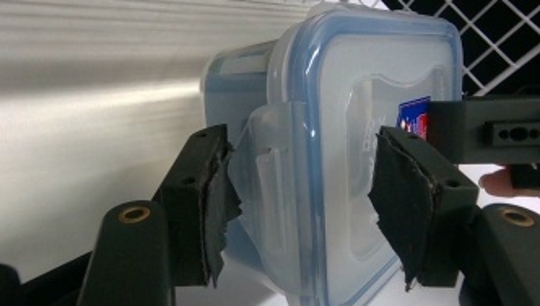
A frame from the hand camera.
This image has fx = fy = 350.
Question: Report the point-to-point distance between point (345, 13) and the container at (348, 95). [millimeters] Reply in plain English.
Answer: Straight line: 21 mm.

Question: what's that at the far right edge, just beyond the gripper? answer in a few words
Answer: part of a person's finger

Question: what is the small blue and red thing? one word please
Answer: sticker

Question: What's the z-distance of point (239, 124) from the camera, in millimeters? Reply in plain English.
Answer: 112 mm, roughly.

Question: How far does the container at (348, 95) lie from the point of view of this shot, in millimeters? Reply in plain English.
Answer: Depth: 95 mm.

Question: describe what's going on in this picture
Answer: a black two-jawed gripper is positioned around a clear plastic food container with a blue-edged lid and a small blue and red sticker. there's a shiny brushed metal surface on the left and a white wire grid in the top right corner. a bit of someone's finger shows at the right edge.

